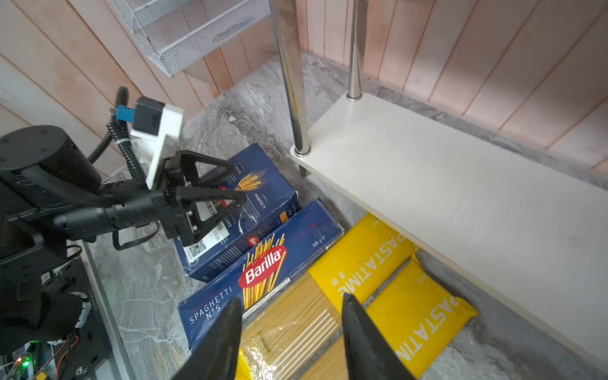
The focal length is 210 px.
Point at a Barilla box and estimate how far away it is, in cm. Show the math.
Location: (283, 255)
Endpoints: (242, 256), (272, 295)
Apparent span = √((272 - 242)² + (295 - 256)²) = 49 px
True span ≈ 7.3 cm
Depth = focal length × true span / apparent span = 210 × 7.3 / 49 = 31.3 cm
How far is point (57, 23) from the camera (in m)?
0.379
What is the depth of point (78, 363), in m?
0.320
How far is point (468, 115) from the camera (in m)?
0.455
